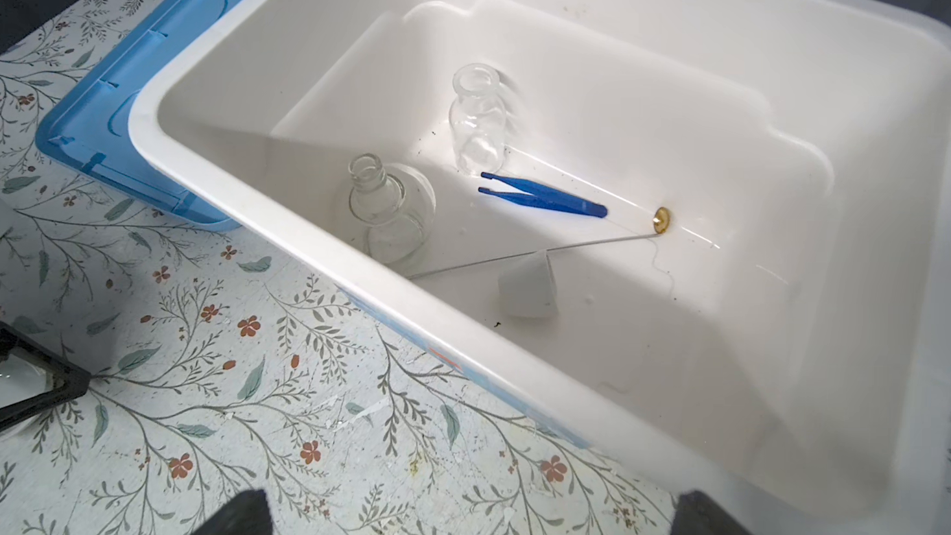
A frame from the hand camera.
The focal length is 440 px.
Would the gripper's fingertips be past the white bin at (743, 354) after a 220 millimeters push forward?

yep

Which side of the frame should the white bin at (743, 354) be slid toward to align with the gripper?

left

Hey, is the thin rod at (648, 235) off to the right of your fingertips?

yep

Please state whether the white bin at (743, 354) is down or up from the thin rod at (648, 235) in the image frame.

down

